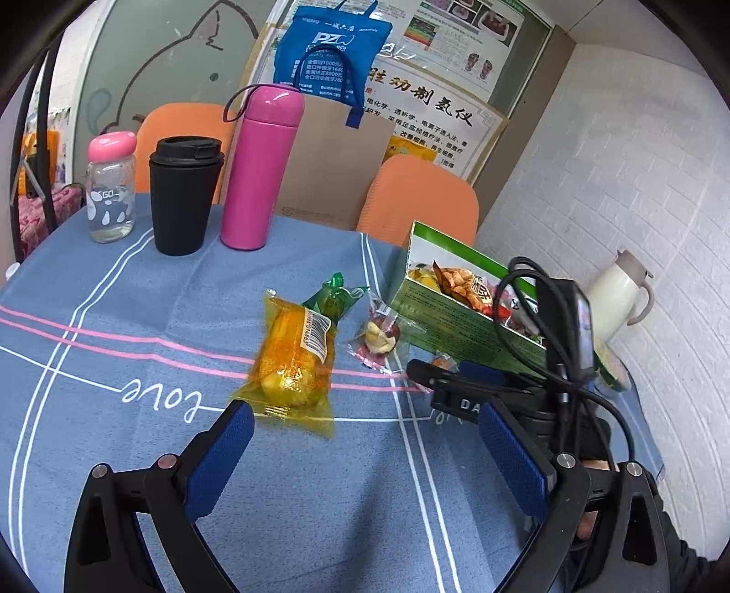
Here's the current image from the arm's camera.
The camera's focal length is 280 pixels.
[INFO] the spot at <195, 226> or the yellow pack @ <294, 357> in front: yellow pack @ <294, 357>
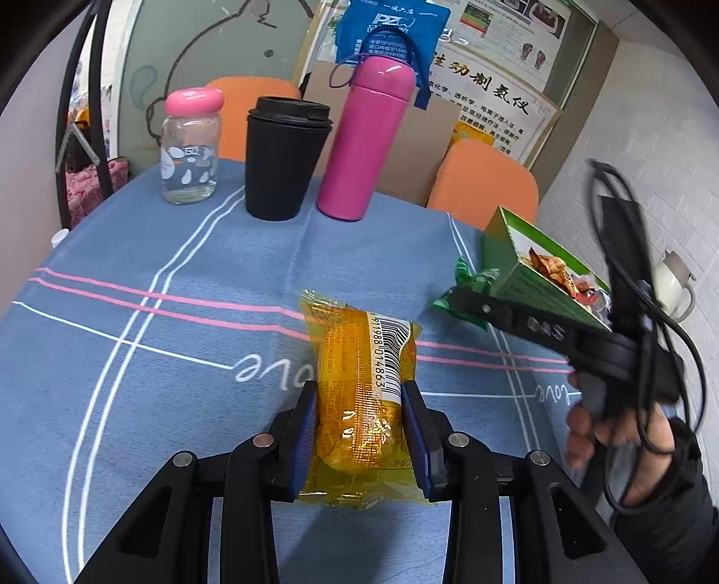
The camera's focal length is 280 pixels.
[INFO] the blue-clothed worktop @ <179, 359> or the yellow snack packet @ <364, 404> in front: yellow snack packet
